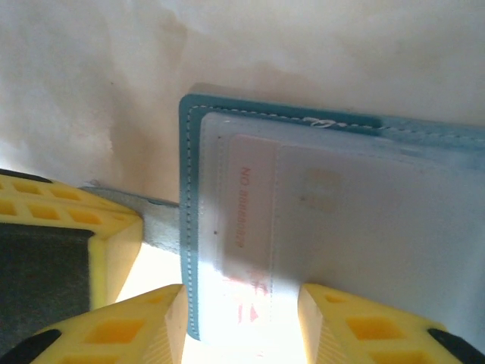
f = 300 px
Can you confirm the jaws are lined up with the open card holder located at (190, 190) to within 2 cm?
No
depth from camera for the open card holder located at (190, 190)
(in cm) Number only.
10.0
Up or down, and how much, to bring the fingers in line with the pocketed credit card located at (364, 227) in the wrist camera picture (cm)? Number only. Use signs: + is down.
-2.9
How far left or right of the fingertips is the pocketed credit card located at (364, 227) (cm)? Number only. Positive means right.
3.1
